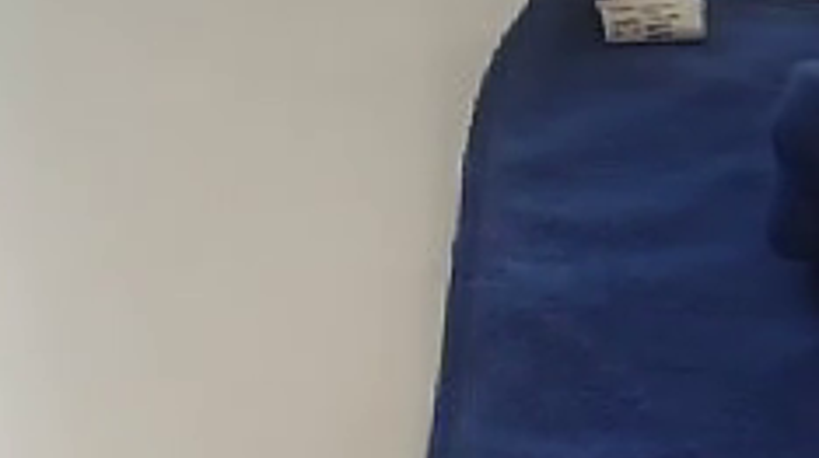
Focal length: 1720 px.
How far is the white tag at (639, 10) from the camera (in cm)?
42.6
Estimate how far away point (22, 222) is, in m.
0.360
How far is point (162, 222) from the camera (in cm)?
36.2
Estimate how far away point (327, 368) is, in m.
0.330
